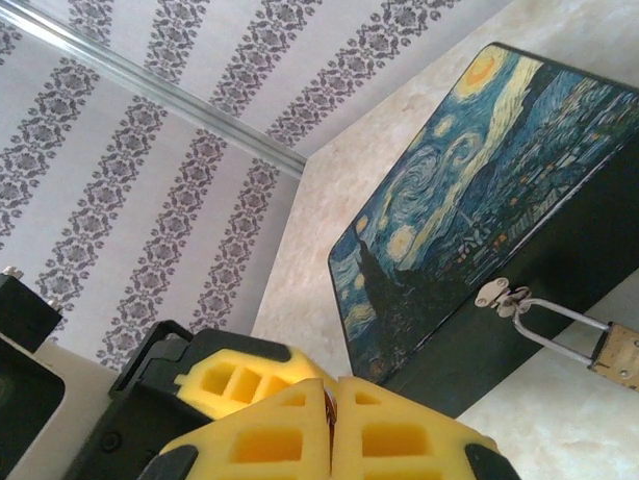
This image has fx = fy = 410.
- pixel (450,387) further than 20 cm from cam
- Yes
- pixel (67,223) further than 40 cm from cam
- Yes
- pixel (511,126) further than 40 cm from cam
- No
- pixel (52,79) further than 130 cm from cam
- No
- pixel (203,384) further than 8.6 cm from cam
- Yes
